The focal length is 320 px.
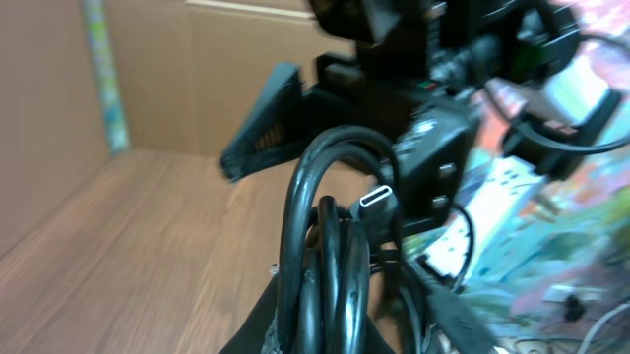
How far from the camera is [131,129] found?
96.2 centimetres

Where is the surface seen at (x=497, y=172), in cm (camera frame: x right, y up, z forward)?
(25.6, 0.7, 45.0)

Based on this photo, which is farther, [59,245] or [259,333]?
[59,245]

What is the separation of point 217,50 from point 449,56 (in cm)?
78.0

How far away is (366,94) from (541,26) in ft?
0.521

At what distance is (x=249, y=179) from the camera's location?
3.055 ft

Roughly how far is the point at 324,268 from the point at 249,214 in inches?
29.57

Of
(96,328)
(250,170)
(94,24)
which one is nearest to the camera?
(250,170)

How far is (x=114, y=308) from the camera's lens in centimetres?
54.3

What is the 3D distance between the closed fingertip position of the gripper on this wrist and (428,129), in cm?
8.8

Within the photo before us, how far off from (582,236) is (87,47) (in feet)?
5.847

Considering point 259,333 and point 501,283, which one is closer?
point 259,333

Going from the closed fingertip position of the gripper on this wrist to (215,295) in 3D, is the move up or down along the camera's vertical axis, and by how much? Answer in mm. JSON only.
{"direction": "down", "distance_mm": 185}

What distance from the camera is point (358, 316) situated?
63 millimetres

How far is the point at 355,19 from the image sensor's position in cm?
14.8

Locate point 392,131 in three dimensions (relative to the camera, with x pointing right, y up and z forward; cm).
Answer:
(4.2, 2.5, 17.7)

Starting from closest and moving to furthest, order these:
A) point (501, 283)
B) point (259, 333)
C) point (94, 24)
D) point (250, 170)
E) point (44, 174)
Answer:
point (259, 333) → point (250, 170) → point (44, 174) → point (94, 24) → point (501, 283)

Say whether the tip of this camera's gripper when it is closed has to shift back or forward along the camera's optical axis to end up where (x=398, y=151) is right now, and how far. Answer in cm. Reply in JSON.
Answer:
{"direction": "forward", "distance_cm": 4.4}

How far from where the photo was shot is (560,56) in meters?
0.238

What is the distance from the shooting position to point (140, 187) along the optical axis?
833mm

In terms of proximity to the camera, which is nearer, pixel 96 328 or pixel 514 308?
pixel 96 328

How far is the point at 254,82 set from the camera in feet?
2.916

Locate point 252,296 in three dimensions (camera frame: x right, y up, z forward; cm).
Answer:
(-11.9, -22.3, 59.9)

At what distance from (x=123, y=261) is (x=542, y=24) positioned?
73.0 centimetres

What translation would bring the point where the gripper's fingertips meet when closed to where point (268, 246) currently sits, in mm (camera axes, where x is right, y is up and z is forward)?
(-106, -120, 619)

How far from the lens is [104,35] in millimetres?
819

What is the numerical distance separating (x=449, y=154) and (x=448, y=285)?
14.91 inches
